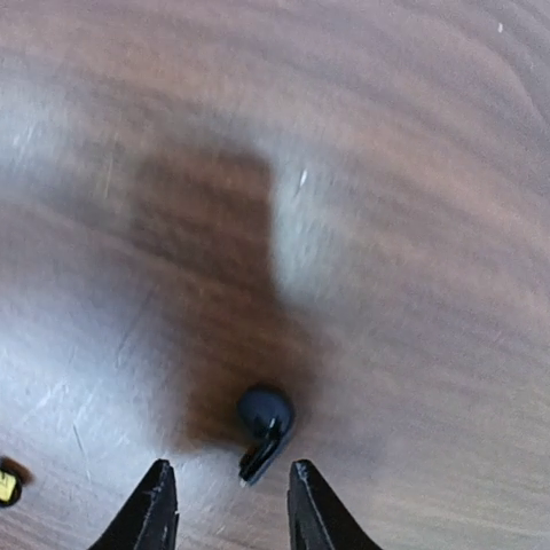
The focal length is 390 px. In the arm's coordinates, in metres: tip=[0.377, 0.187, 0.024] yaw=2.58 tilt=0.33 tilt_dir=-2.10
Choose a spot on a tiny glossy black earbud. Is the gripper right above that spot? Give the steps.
Tiny glossy black earbud: pixel (267, 413)
Spot straight below the gripper: (232, 452)
Offset right in the picture ≈ 0.010 m
Offset up in the picture ≈ 0.014 m
Picture right, in the arm's axes = (cos(yaw), sin(yaw)) = (cos(2.58), sin(2.58)) = (-0.846, 0.533)
Picture up, in the arm's axes = (-sin(yaw), cos(yaw)) = (-0.533, -0.846)
Move = offset right × picture right + offset up × picture up = 0.010 × (-0.846, 0.533) + 0.014 × (-0.533, -0.846) = (-0.016, -0.007) m
Target = tip + move = (0.377, 0.187) + (-0.016, -0.007) = (0.361, 0.180) m
Length of the move = √((-0.016)² + (-0.007)²) = 0.017 m
Lined up (within 0.02 m)? 0.017 < 0.02, so yes
